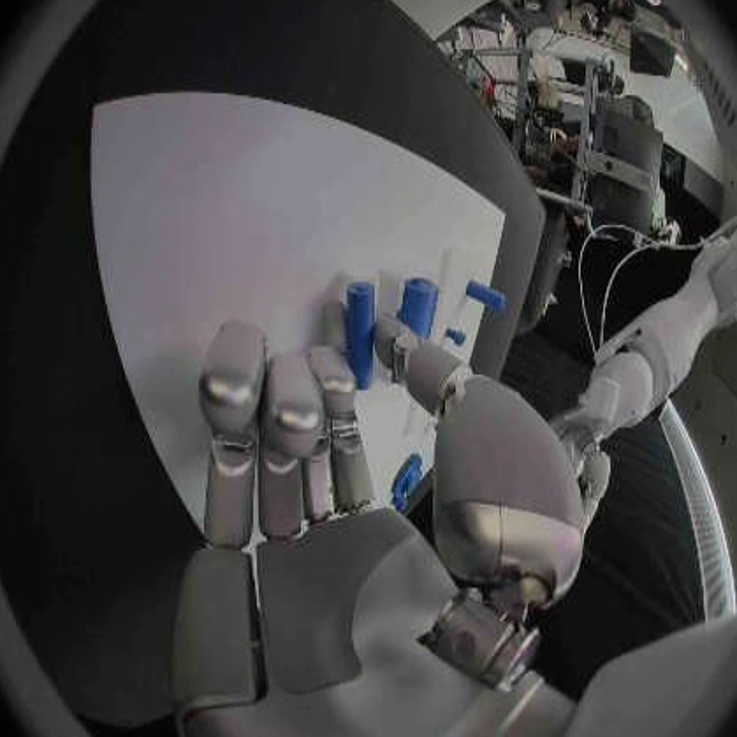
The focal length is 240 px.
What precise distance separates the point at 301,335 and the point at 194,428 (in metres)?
0.07

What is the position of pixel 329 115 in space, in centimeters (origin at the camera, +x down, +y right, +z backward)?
(-9.6, -1.9, -8.7)

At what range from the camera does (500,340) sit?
50.8 centimetres

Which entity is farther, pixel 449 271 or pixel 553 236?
pixel 553 236

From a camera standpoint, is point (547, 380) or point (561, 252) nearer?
point (561, 252)

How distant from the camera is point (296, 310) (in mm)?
117

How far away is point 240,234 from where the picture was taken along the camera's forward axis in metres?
0.08

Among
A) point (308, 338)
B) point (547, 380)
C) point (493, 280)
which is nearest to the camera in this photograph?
point (308, 338)

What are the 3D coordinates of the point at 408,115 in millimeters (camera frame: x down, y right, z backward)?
(-126, 24, -113)

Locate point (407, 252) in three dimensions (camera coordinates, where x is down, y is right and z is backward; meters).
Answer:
(-0.065, 0.027, -0.155)

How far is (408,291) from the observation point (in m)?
0.14

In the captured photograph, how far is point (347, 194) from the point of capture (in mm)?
109

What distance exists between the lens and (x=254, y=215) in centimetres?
8.5

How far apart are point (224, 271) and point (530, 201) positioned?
1.609ft

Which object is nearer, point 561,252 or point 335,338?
point 335,338

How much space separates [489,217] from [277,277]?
0.24 m

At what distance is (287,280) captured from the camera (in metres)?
0.11

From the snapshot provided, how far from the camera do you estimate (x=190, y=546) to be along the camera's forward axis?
11.8cm

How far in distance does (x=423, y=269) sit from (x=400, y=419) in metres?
0.12

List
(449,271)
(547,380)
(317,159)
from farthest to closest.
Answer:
(547,380), (449,271), (317,159)

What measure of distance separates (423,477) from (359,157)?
0.43 meters

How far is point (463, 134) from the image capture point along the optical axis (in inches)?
5.93

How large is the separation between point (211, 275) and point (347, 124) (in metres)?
0.09
